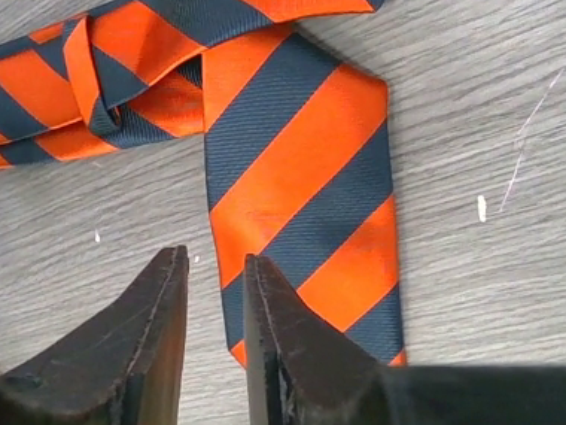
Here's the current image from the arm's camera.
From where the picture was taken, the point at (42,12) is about 10.3 in away.
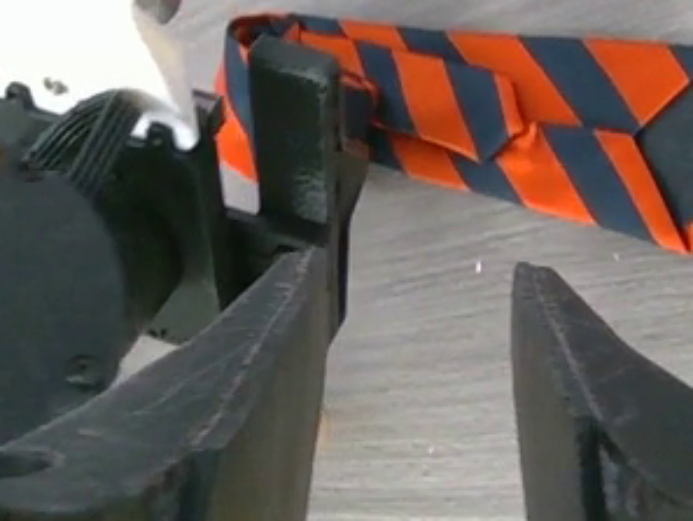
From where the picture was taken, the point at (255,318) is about 4.8 in away.
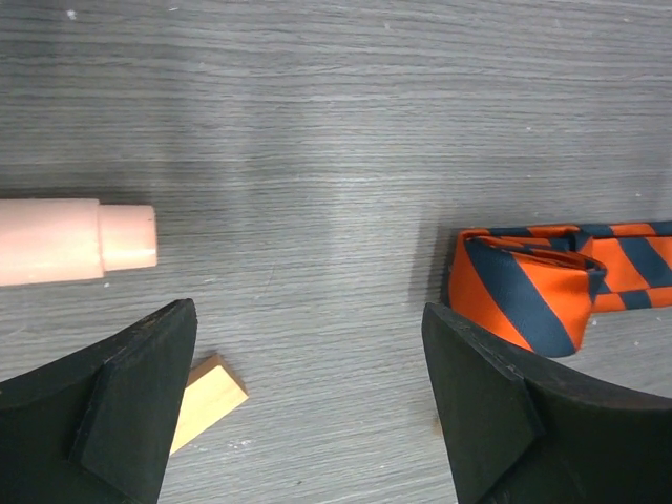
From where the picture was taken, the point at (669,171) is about 11.5 in away.
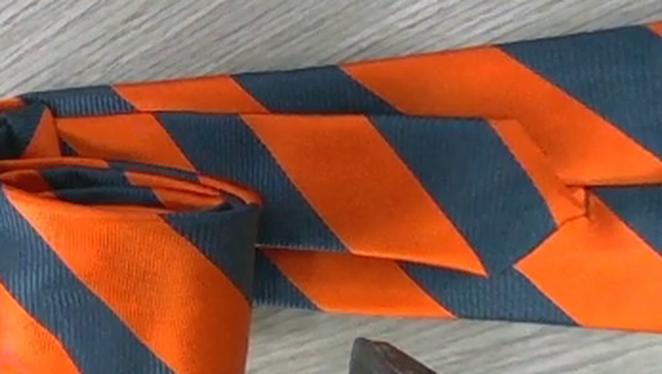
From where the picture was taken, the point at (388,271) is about 8.0 in away.
